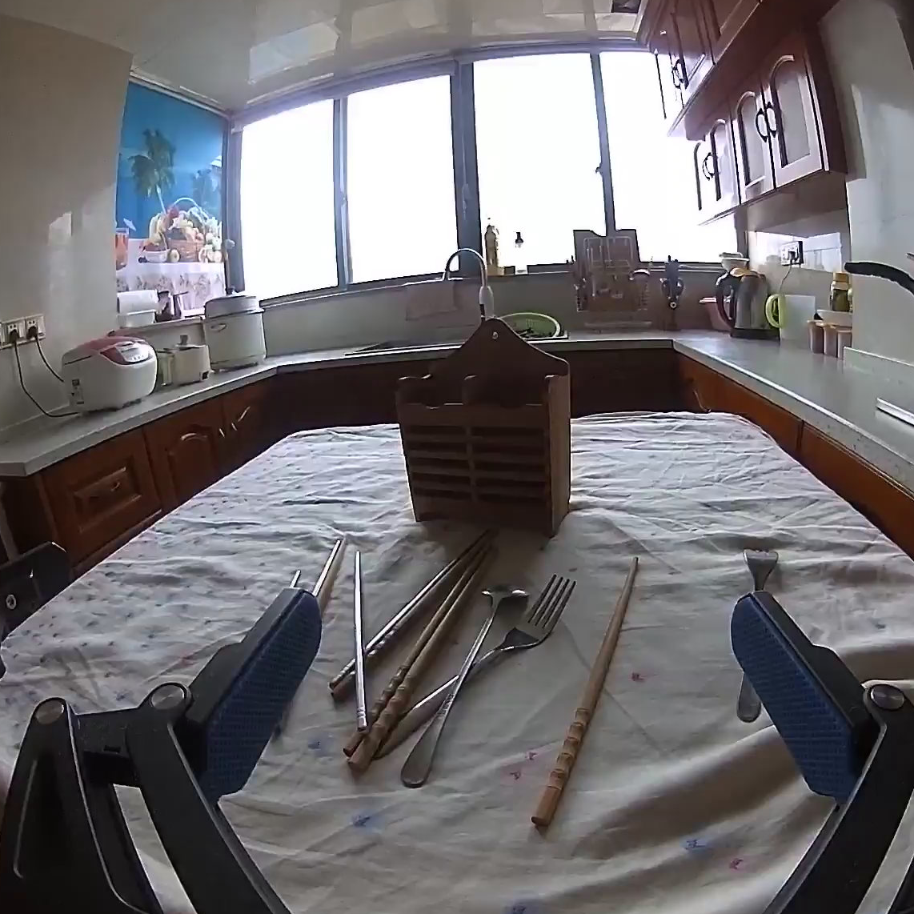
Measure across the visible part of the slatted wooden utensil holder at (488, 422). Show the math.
Physical size ~ 19.3 cm
Edges: (483, 322), (483, 524)
Size in the image = 524 - 322 = 202 px
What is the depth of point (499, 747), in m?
0.210
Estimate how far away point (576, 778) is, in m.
0.188
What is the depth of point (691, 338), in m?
1.582
